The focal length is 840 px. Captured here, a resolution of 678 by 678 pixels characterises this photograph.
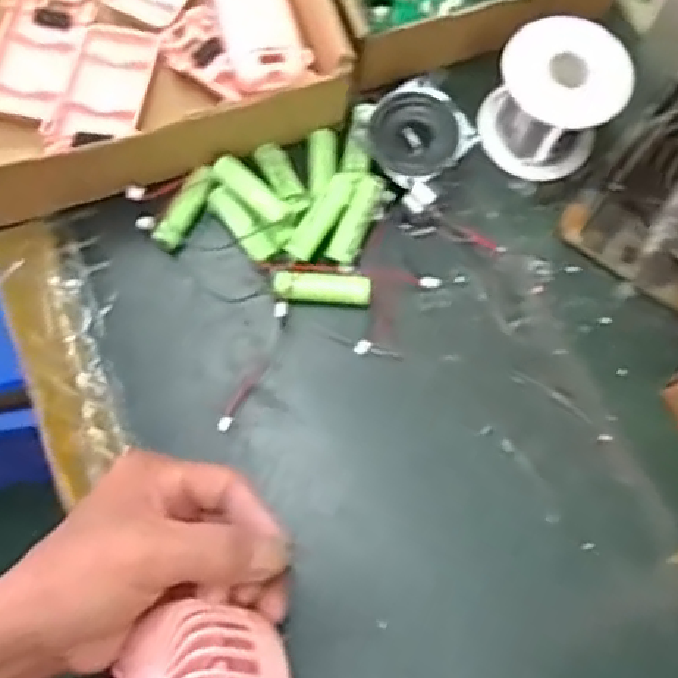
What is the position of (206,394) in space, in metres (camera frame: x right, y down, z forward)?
(-0.069, 0.028, 0.436)

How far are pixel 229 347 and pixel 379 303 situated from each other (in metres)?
0.082

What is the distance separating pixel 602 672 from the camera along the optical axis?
40.8 cm

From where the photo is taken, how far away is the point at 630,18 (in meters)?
0.495

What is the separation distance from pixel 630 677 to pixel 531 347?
6.41 inches

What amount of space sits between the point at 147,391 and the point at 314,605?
0.138 m

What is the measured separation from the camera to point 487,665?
1.334 ft

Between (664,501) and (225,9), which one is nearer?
(664,501)

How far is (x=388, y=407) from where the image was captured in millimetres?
439

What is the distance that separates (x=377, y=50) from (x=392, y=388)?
18.5 centimetres

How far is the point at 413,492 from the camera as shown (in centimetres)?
42.9

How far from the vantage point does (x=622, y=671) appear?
407 mm

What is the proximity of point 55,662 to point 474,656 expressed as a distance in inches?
7.46

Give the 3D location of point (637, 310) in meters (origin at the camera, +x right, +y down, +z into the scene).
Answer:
(0.160, -0.016, 0.453)

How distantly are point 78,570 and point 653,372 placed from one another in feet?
0.978

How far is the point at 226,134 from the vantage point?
0.434 m

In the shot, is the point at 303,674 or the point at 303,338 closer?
the point at 303,674

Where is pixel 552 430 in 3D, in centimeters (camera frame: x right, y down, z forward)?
(10.9, 4.6, 43.6)

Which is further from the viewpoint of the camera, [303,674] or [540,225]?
[540,225]

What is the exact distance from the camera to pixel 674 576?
412 mm

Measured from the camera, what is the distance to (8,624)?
335 mm
